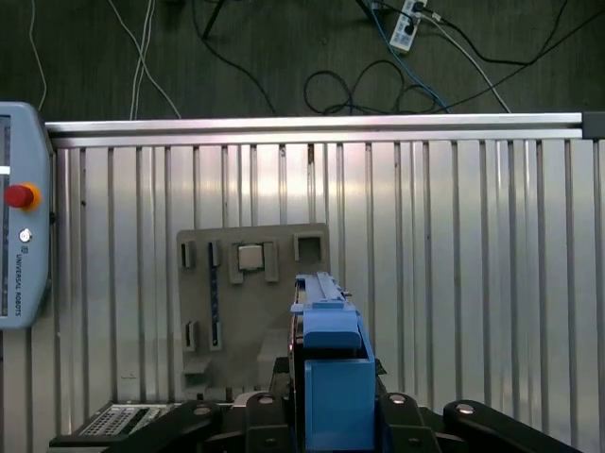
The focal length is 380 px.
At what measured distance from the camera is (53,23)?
1.394 metres

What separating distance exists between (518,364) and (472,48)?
125.6 centimetres

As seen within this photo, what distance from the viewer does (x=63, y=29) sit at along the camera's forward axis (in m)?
1.393

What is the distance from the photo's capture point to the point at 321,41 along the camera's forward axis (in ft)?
4.483

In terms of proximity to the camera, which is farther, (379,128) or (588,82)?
(588,82)

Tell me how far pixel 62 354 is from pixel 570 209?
0.740 meters

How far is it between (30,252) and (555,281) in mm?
707

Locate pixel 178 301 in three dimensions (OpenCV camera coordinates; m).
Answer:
(-0.169, 0.098, 0.518)

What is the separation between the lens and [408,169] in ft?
1.710

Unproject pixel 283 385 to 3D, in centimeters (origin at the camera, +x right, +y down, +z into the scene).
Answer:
(-0.6, 5.2, 12.5)

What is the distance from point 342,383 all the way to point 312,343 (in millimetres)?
15

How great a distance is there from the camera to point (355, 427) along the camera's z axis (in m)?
0.110

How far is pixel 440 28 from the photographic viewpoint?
1.368 meters

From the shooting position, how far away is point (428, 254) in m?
0.523

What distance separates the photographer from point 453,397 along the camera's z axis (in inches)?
20.34

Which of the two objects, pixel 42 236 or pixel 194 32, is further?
pixel 194 32

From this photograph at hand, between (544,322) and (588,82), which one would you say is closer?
(544,322)

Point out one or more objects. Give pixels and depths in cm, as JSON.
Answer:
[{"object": "disk", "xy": [330, 350], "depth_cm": 11.5}, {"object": "slatted table", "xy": [454, 237], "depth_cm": 52.1}]
